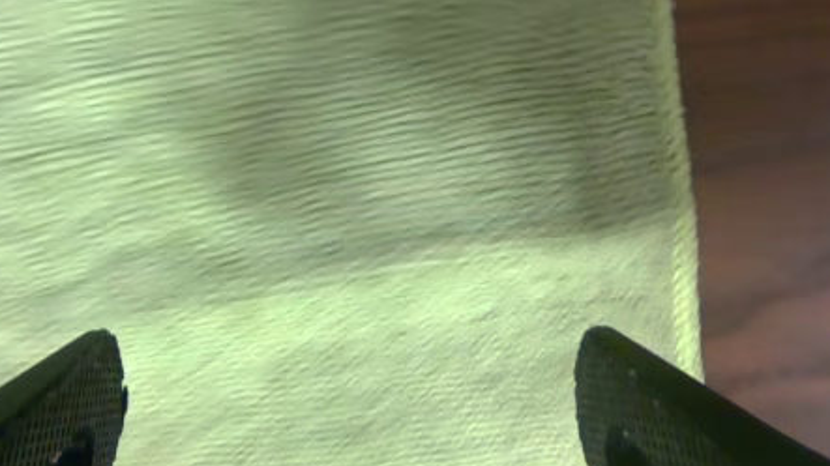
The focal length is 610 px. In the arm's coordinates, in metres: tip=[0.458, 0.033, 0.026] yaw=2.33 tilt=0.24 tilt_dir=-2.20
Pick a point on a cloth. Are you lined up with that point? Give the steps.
Cloth: pixel (210, 79)
Spot straight below the gripper: (348, 283)
Gap right in the image ≈ -0.027 m
Gap up in the image ≈ 0.044 m
Image right, in the arm's axes = (cos(yaw), sin(yaw)) = (cos(2.33), sin(2.33)) = (-0.688, 0.725)
Image up, in the arm's axes = (-sin(yaw), cos(yaw)) = (-0.725, -0.688)
Move = gap right × image right + gap up × image up = -0.027 × (-0.688, 0.725) + 0.044 × (-0.725, -0.688) = (-0.013, -0.050) m
Goal = tip + move = (0.458, 0.033) + (-0.013, -0.050) = (0.445, -0.017) m
Distance to move = √((-0.013)² + (-0.050)²) = 0.052 m
Lined up (within 0.02 m)? 0.052 ≥ 0.02, so no
